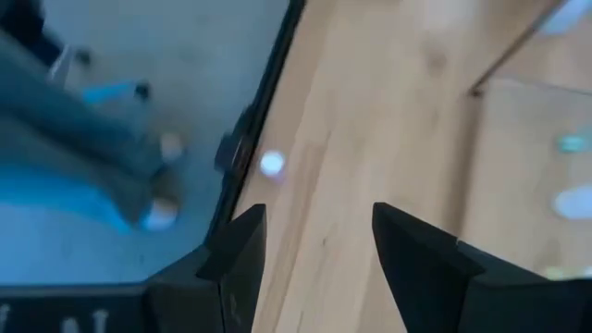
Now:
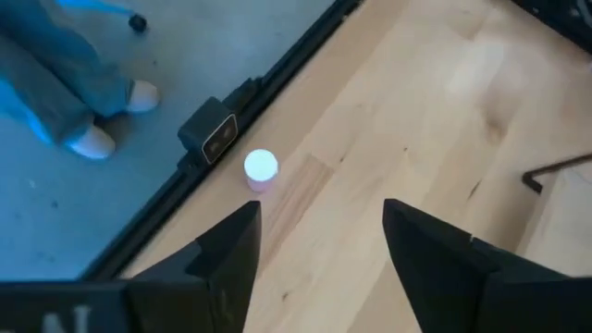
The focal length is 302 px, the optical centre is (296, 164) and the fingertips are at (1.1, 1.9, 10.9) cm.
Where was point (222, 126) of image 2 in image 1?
[239, 149]
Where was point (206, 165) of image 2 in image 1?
[239, 178]
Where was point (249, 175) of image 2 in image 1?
[268, 175]
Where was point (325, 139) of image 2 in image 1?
[312, 126]
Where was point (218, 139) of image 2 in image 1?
[240, 158]
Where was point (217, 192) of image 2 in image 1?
[253, 193]
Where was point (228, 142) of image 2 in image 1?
[248, 156]
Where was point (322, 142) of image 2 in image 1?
[311, 129]
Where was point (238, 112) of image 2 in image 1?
[246, 134]
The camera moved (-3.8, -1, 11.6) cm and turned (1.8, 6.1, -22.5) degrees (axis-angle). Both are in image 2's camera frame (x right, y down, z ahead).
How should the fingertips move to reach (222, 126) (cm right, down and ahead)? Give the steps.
In image 1: (239, 149)
Lens distortion: small
Without the rotation = (239, 149) rotated by (-1.8, -6.1, 22.5) degrees = (214, 131)
Shift in x = 214 − 222 = -8 px, too small to triangulate
Depth ≈ 26.0 cm
Right of the camera = (x − centre x) × depth ÷ focal length = (222 − 296) × 26.0 ÷ 302 = -6.4 cm
Down from the camera = (y − centre y) × depth ÷ focal length = (126 − 164) × 26.0 ÷ 302 = -3.3 cm
From the fingertips = (right, down, depth) − fingertips = (-6.4, -3.3, 26.0) − (1.1, 1.9, 10.9) = (-7.5, -5.2, 15.1) cm
Between the fingers? no
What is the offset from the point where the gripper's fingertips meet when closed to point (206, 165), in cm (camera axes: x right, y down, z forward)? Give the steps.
In image 1: (239, 178)
Lens distortion: small
Without the rotation = (239, 178) rotated by (-1.8, -6.1, 22.5) degrees = (203, 158)
Shift in y = 158 − 165 = -7 px, too small to triangulate
Depth ≈ 28.3 cm
Right of the camera = (x − centre x) × depth ÷ focal length = (206 − 296) × 28.3 ÷ 302 = -8.4 cm
Down from the camera = (y − centre y) × depth ÷ focal length = (165 − 164) × 28.3 ÷ 302 = 0.1 cm
From the fingertips = (right, down, depth) − fingertips = (-8.4, 0.1, 28.3) − (1.1, 1.9, 10.9) = (-9.5, -1.8, 17.4) cm
Between the fingers? no
